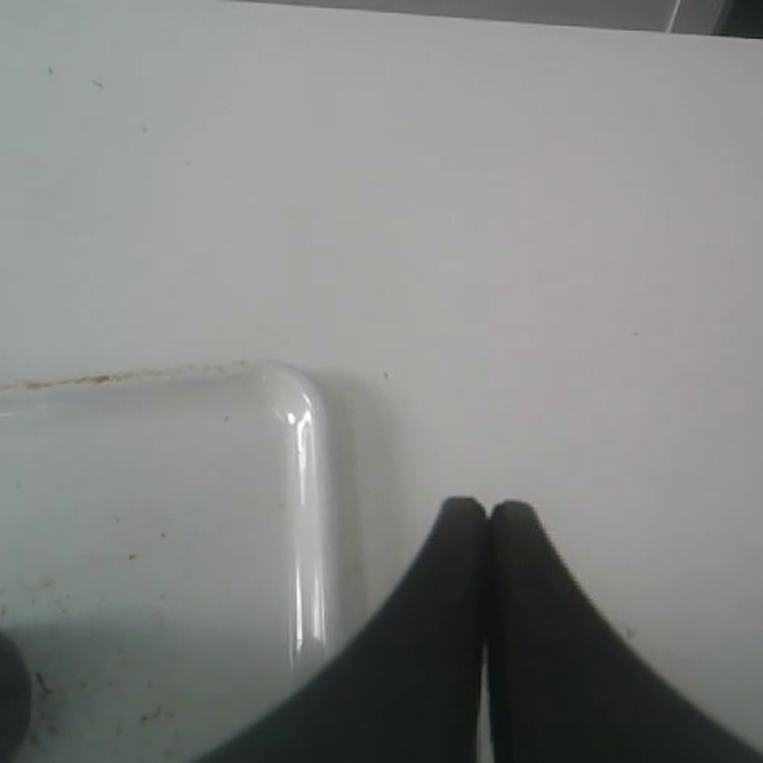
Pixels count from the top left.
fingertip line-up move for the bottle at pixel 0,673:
Left: 149 mm; down: 107 mm
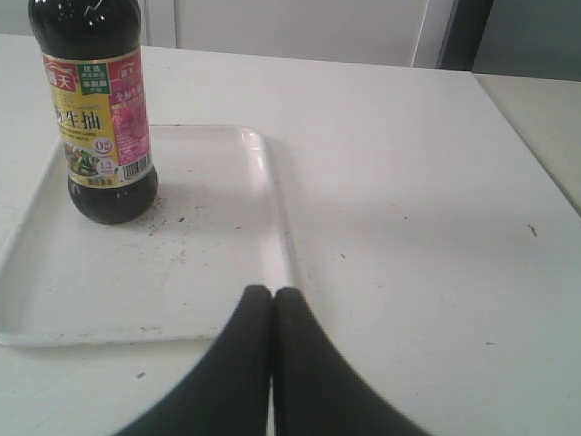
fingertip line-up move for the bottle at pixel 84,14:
Left: 107 mm; up: 68 mm
